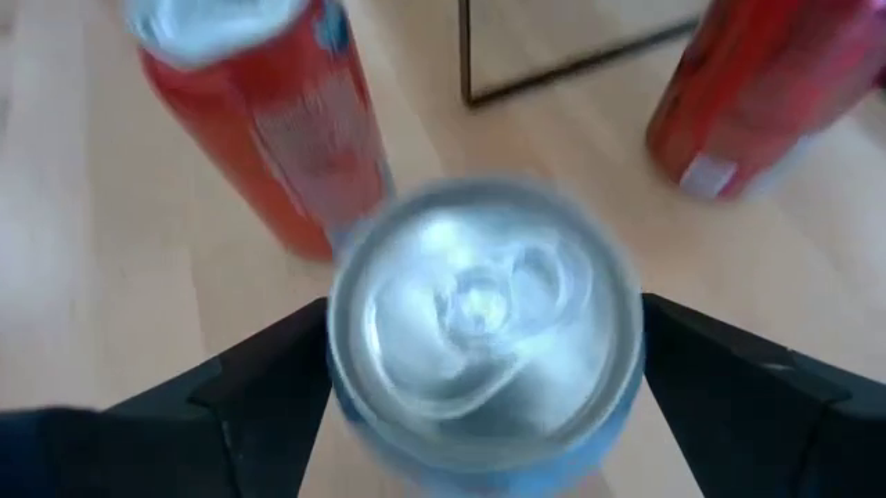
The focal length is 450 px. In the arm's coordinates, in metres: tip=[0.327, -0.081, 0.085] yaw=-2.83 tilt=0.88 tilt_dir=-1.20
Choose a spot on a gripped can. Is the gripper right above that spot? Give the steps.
Gripped can: at (487, 317)
Spot straight below the gripper: (486, 325)
Offset right in the image ≈ 0.000 m
Offset up in the image ≈ -0.005 m
Image right, in the arm's axes = (cos(yaw), sin(yaw)) = (cos(-2.83), sin(-2.83)) = (-0.952, -0.307)
Image up, in the arm's axes = (-sin(yaw), cos(yaw)) = (0.307, -0.952)
Move = offset right × image right + offset up × image up = 0.000 × (-0.952, -0.307) + (-0.005) × (0.307, -0.952) = (-0.002, 0.005) m
Goal = tip + move = (0.327, -0.081) + (-0.002, 0.005) = (0.325, -0.076) m
Length of the move = √((-0.002)² + 0.005²) = 0.005 m
Lined up (within 0.02 m)? 0.005 < 0.02, so yes
